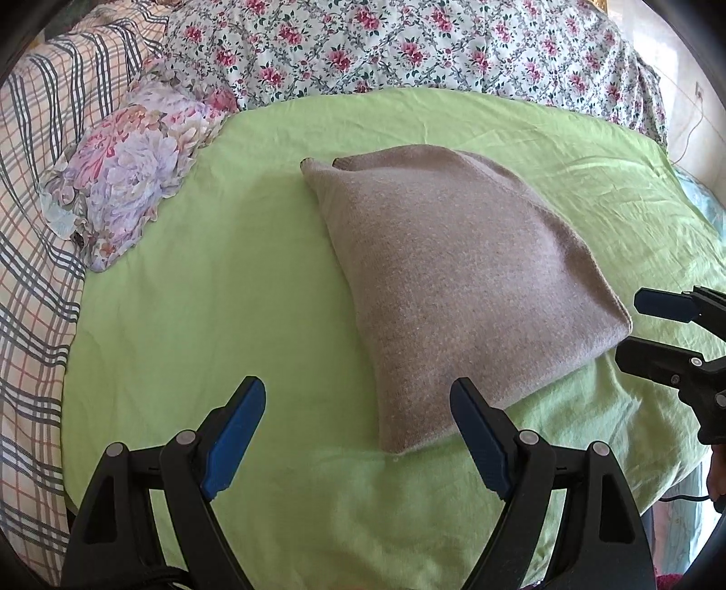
Estimate the extra distance from the camera to point (x=285, y=110) compared with point (x=419, y=204). [cm]
22.9
Would you say point (x=373, y=146) sits under 20 cm away from the camera? Reply YES or NO.
NO.
Report the depth value at point (x=358, y=98). [cm]
44.1
How far is point (x=385, y=356) from where the picture was taken, in cm?
17.1
Looking at this photo, what's the depth of point (x=264, y=229), in cm?
29.7
